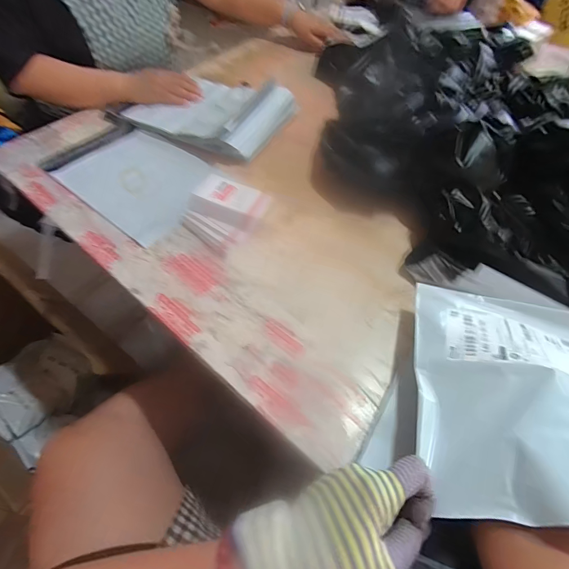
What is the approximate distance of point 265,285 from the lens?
49.1cm

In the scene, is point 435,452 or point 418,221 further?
point 418,221

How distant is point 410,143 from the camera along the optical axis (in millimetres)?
524

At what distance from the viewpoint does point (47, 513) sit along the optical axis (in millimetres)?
445

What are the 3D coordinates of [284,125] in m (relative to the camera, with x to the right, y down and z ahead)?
(-0.001, -0.318, 0.716)

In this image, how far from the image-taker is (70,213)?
0.568 metres

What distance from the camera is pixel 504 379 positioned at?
1.035 ft

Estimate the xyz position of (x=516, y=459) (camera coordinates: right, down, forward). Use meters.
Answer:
(0.174, 0.131, 0.267)

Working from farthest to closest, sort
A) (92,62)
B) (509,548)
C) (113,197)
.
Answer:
(92,62) > (113,197) > (509,548)

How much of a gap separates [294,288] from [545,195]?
0.354 meters

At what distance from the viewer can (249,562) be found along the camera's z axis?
23.8 cm

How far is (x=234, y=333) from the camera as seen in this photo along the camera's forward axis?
0.445 metres

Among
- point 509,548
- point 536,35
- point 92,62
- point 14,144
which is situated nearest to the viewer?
point 509,548

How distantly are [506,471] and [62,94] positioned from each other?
0.887 meters

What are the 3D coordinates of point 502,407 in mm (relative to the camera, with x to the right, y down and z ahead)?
(183, 103, 300)

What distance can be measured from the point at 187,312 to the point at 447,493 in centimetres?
33.7

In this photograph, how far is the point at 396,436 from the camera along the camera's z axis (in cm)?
36.0

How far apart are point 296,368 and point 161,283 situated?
222 millimetres

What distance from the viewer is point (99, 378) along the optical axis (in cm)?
106.7

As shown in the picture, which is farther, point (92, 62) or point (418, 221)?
point (92, 62)

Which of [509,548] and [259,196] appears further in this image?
[259,196]

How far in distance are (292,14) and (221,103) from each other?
0.352 meters

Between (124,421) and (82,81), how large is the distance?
2.037 feet
